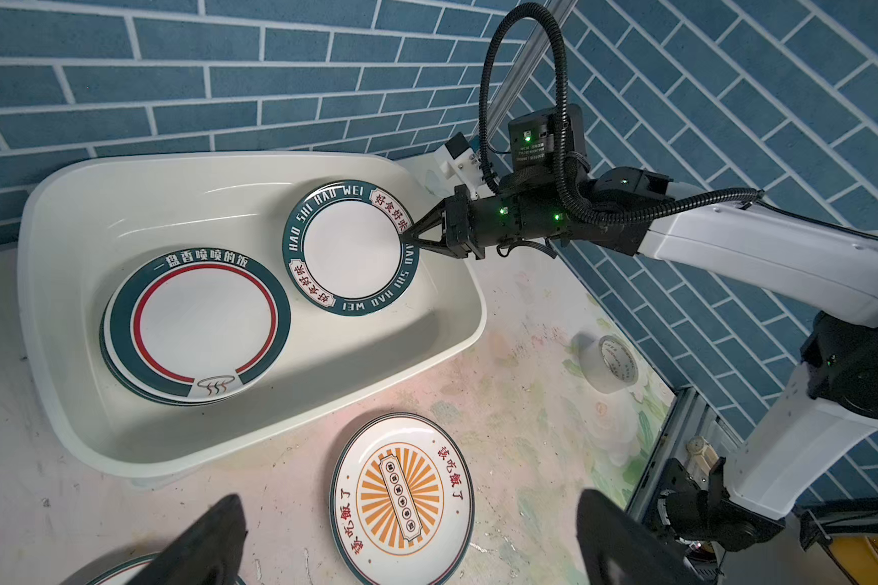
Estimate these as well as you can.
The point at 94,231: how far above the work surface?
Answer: 41 mm
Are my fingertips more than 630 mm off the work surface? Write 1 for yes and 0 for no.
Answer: 0
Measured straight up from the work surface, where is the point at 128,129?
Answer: 108 mm
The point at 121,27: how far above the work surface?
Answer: 207 mm
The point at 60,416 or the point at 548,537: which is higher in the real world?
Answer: The point at 60,416
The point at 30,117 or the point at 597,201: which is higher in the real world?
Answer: The point at 597,201
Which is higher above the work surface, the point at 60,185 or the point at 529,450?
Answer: The point at 60,185
